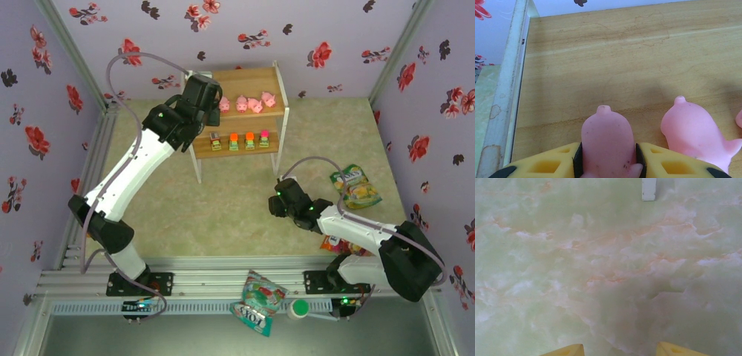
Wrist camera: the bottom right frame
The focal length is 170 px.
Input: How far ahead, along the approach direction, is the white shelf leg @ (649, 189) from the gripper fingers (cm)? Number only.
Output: 9.5
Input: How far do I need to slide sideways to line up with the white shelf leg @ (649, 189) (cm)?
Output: right 2.6
